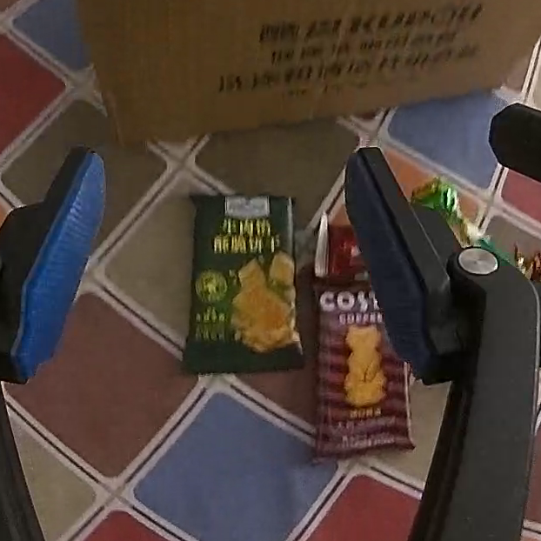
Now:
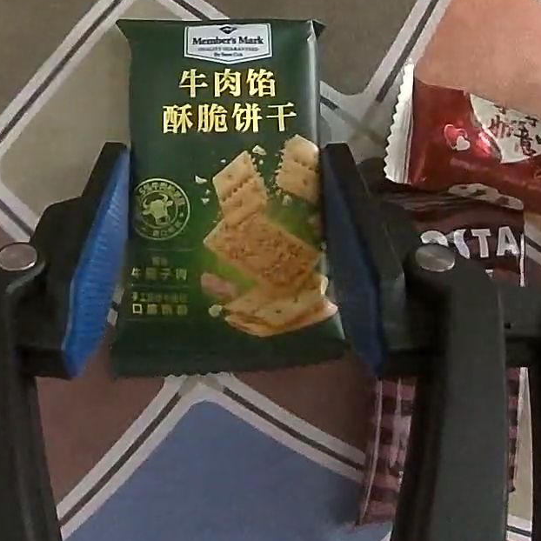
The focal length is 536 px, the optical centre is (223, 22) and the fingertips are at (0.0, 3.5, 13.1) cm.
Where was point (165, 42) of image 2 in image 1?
[214, 207]
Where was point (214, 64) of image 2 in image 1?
[240, 218]
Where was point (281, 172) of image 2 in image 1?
[272, 269]
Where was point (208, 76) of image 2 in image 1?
[237, 224]
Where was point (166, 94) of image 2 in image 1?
[215, 232]
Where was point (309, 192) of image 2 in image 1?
[285, 279]
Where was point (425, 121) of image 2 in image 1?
[334, 242]
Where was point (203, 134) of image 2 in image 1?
[233, 251]
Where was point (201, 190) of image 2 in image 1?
[232, 277]
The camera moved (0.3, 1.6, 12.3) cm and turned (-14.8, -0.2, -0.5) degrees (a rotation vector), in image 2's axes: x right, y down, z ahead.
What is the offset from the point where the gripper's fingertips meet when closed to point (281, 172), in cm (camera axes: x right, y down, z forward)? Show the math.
Match in image 1: (272, 269)
Lens distortion: too large to triangulate
Estimated depth: about 11.4 cm
Right of the camera = (x - centre x) * depth / focal length = (281 - 223) * 11.4 / 536 = 1.2 cm
Down from the camera = (y - centre y) * depth / focal length = (172 - 22) * 11.4 / 536 = 3.2 cm
From the fingertips = (right, down, depth) - fingertips = (1.2, 3.2, 11.4) - (0.0, 3.5, 13.1) = (1.2, -0.3, -1.7) cm
Is that point where the fingertips would close? yes
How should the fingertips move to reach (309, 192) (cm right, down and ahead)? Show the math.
Match in image 1: (285, 279)
Lens distortion: too large to triangulate
Estimated depth: about 11.2 cm
Right of the camera: about 1.9 cm
Down from the camera: about 3.7 cm
From the fingertips = (right, down, depth) - fingertips = (1.9, 3.7, 11.2) - (0.0, 3.5, 13.1) = (1.9, 0.2, -1.9) cm
Is that point where the fingertips would close? yes
